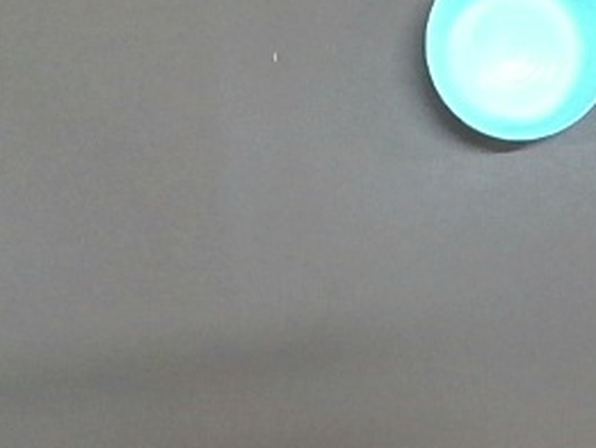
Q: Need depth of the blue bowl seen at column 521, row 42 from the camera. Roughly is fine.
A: 60 centimeters
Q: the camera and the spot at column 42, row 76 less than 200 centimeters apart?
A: Yes
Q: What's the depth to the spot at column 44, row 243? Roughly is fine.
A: 64 centimeters
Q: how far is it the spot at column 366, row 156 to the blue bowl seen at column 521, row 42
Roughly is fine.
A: 13 centimeters
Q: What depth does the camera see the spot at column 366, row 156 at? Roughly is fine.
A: 61 centimeters
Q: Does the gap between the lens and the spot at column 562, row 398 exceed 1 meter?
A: No
